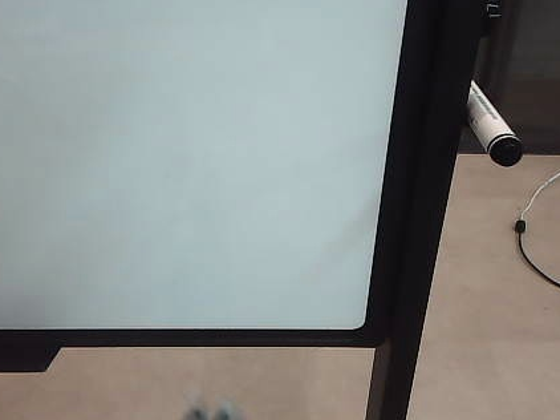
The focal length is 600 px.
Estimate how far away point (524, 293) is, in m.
1.443
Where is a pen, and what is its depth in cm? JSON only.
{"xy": [490, 126], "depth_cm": 33.0}
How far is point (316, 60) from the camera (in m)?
0.333
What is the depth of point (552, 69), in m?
1.922
